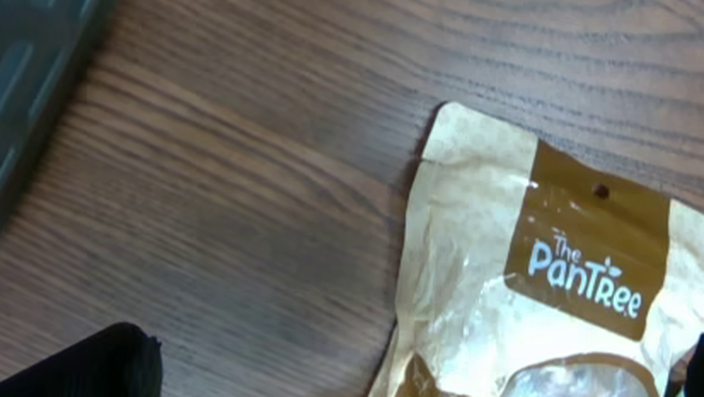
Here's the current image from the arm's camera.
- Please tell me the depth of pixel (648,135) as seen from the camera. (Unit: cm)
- Around 23.1 cm.
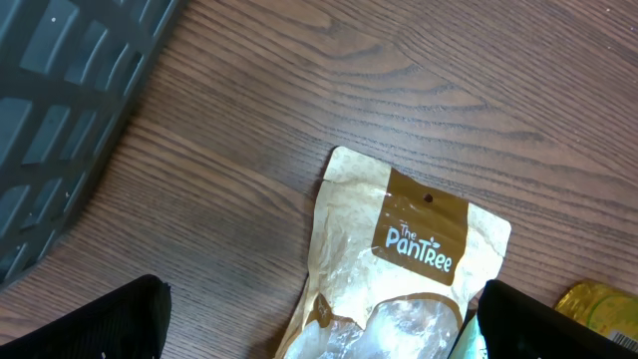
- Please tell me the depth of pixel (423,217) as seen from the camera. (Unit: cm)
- Around 22.1 cm.
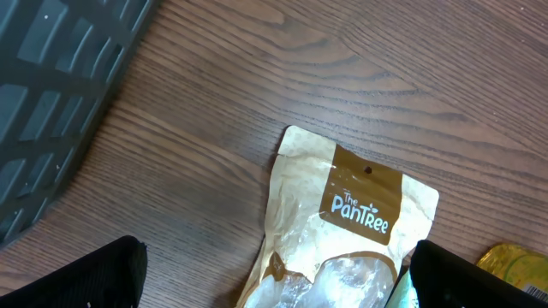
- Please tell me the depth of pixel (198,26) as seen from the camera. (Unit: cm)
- Around 22.2 cm.
